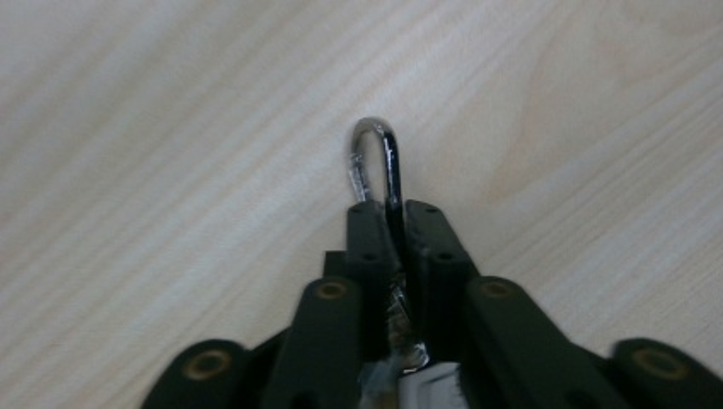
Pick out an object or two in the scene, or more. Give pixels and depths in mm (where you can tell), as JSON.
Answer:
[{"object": "shiny silver metal padlock", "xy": [377, 161]}, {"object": "pale wood-grain tabletop", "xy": [171, 128], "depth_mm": 125}]

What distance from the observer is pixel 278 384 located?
0.163 ft

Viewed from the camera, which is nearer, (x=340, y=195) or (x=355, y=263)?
(x=355, y=263)

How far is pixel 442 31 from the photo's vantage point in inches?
4.81

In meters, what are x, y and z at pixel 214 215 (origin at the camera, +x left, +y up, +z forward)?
(0.049, -0.004, 0.123)

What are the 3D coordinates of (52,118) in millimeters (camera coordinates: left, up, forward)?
(107, 30, 127)

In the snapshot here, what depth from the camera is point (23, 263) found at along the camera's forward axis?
12.5 cm

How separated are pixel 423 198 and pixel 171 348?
0.097 metres

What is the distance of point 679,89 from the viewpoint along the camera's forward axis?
119 millimetres

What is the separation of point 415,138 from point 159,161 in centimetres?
8.6

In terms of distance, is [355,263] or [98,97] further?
[98,97]

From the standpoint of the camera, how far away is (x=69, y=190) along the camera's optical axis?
0.412ft

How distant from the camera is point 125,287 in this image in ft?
0.406

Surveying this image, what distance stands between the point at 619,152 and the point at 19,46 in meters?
0.206

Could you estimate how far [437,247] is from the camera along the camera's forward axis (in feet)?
0.259

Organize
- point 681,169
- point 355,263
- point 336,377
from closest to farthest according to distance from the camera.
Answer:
1. point 336,377
2. point 355,263
3. point 681,169

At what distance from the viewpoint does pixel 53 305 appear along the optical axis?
0.408 ft

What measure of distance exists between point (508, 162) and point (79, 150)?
0.475 feet
